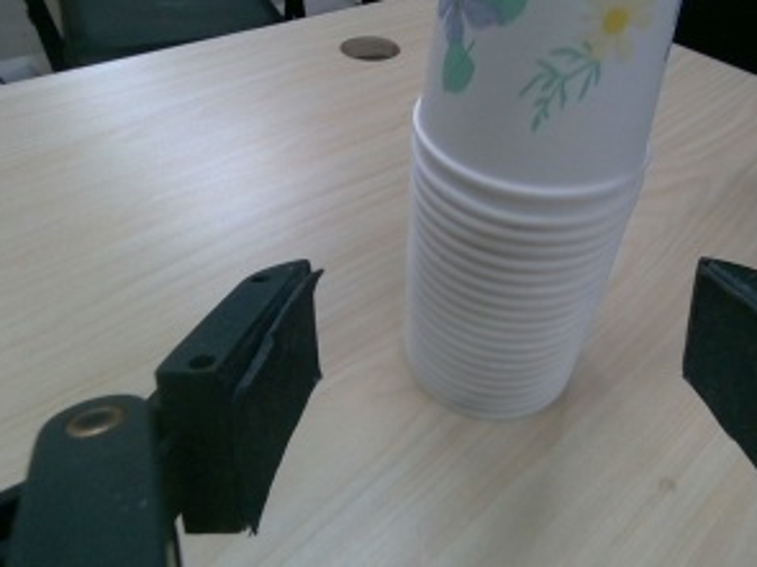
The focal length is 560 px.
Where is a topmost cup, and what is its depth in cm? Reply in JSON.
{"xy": [552, 26], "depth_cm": 12.2}
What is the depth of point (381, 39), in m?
0.474
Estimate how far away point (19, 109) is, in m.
0.347
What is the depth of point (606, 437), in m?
0.217
